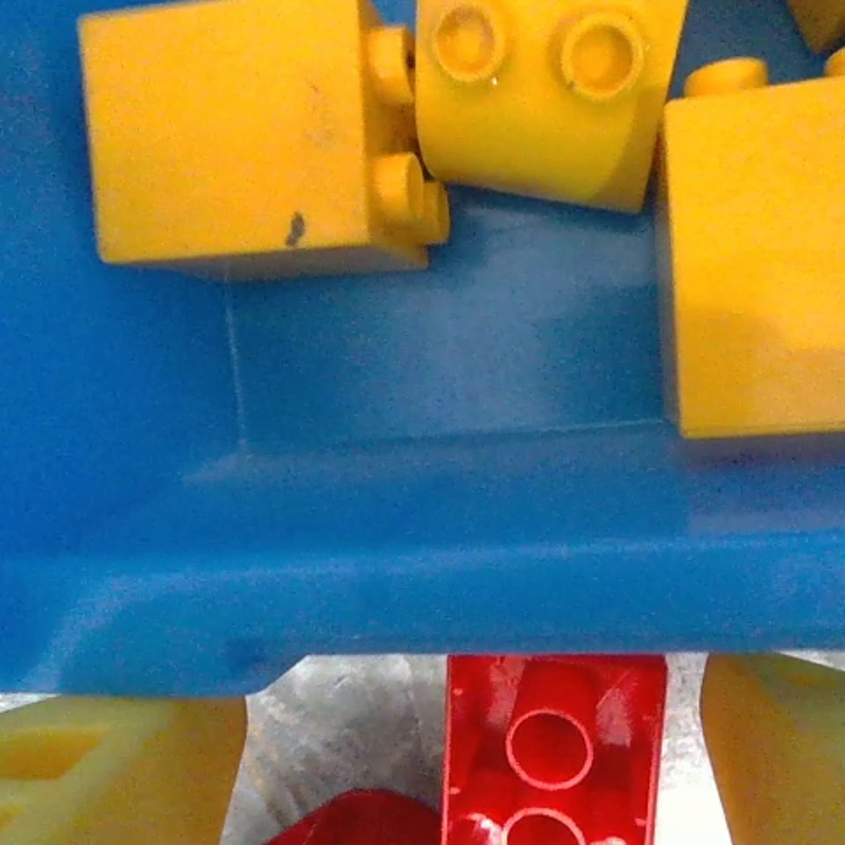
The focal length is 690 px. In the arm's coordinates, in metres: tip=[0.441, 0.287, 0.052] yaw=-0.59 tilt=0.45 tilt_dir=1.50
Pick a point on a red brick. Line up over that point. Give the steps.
Red brick: pixel (553, 740)
Where the gripper would land: (493, 649)
Offset right in the image ≈ 0.009 m
Offset up in the image ≈ -0.013 m
Image right, in the arm's axes = (cos(yaw), sin(yaw)) = (cos(-0.59), sin(-0.59)) = (0.831, -0.556)
Image up, in the arm's axes = (-sin(yaw), cos(yaw)) = (0.556, 0.831)
Move = offset right × image right + offset up × image up = 0.009 × (0.831, -0.556) + (-0.013) × (0.556, 0.831) = (0.000, -0.016) m
Goal = tip + move = (0.441, 0.287) + (0.000, -0.016) = (0.441, 0.271) m
Length of the move = √(0.000² + (-0.016)²) = 0.016 m
Already lined up (within 0.02 m)? 0.016 < 0.02, so yes
